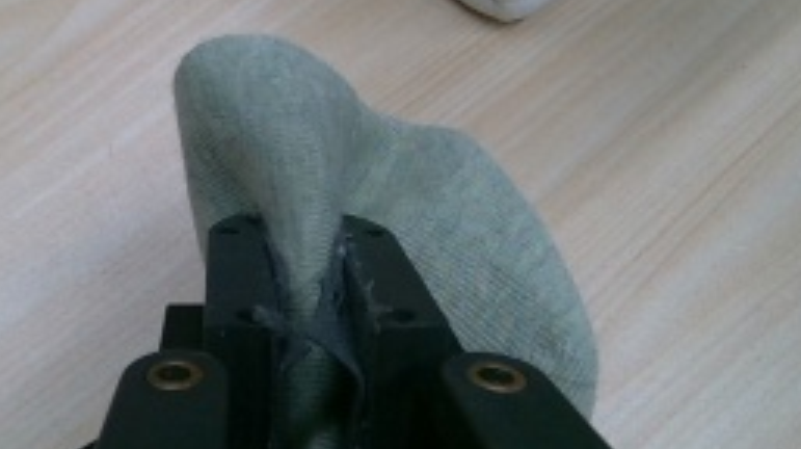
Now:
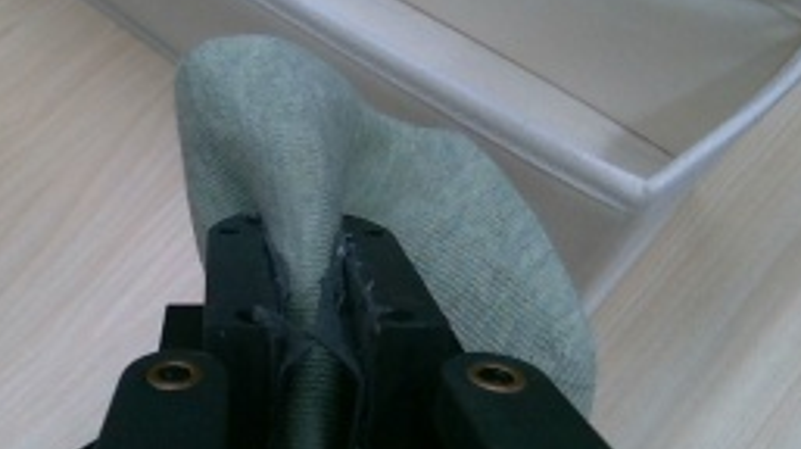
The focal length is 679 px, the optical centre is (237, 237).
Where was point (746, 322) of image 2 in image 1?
[735, 43]
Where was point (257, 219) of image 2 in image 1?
moved
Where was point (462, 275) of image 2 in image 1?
moved
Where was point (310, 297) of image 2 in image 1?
moved
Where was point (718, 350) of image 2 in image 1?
[698, 69]
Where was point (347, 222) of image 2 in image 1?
moved
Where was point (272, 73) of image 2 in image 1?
moved
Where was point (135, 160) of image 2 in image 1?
out of view
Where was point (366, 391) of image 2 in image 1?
on the gripper
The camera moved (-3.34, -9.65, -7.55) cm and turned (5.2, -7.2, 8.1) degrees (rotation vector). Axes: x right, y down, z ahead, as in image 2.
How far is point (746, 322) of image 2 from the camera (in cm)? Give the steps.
Match in image 1: (735, 43)
Lens distortion: small
Without the rotation = (735, 43) rotated by (-5.2, 7.2, -8.1) degrees = (831, 12)
Shift in y = 12 - 322 = -310 px
Pixels from centre = 12 - 237 = -225 px
Depth = (focal length * move down - pixels from centre * move ahead) / shift = (679 * (-9.65) - (-225) * (-7.55)) / (-310) = (-6552.35 - 1698.75) / (-310) = -8251.1 / (-310) = 26.6 cm
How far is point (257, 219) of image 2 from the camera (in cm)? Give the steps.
Match in image 1: it moved, so can't triangulate
Depth by eye ≈ 11.7 cm
